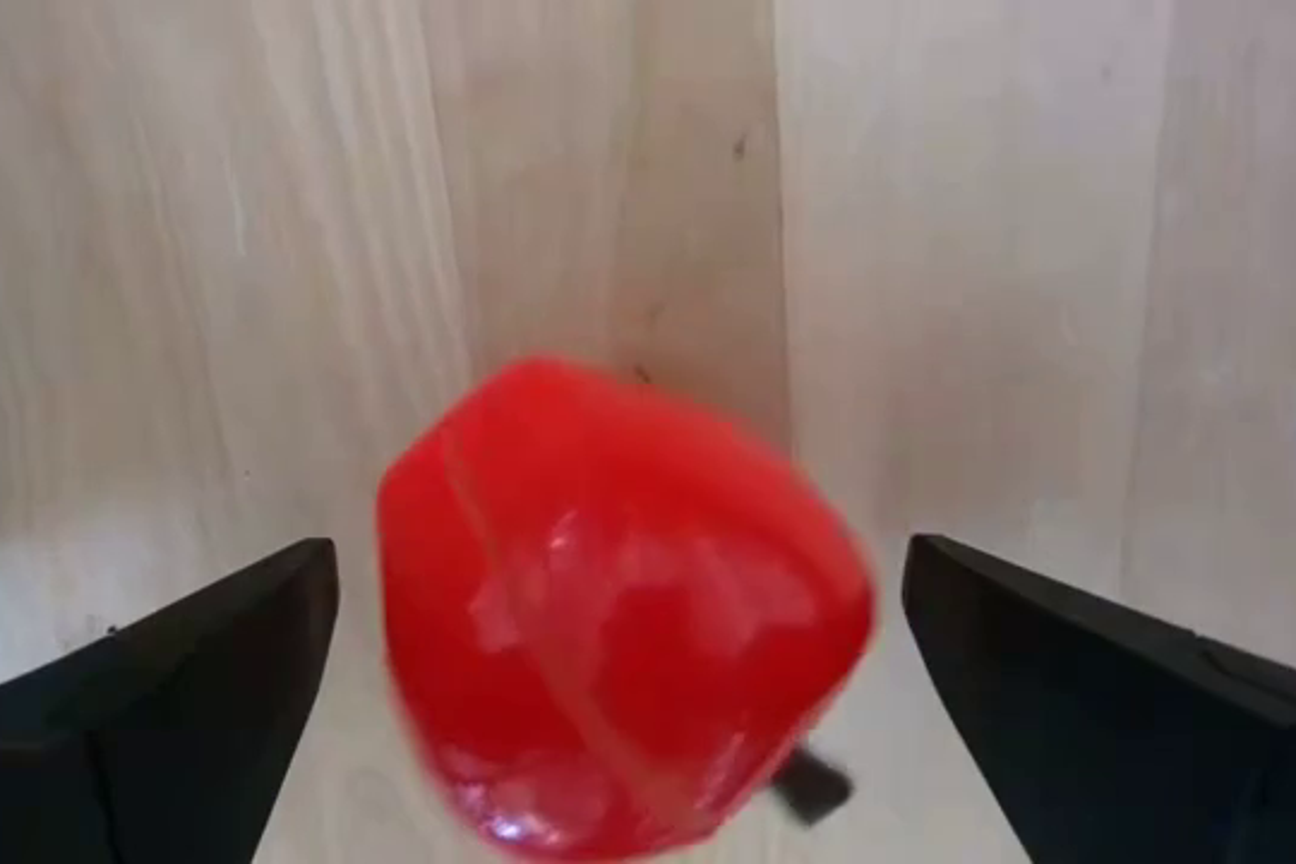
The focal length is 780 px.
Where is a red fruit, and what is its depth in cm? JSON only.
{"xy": [627, 586], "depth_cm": 7.9}
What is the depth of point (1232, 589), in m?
0.112
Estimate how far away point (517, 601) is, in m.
0.080
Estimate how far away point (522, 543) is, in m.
0.081
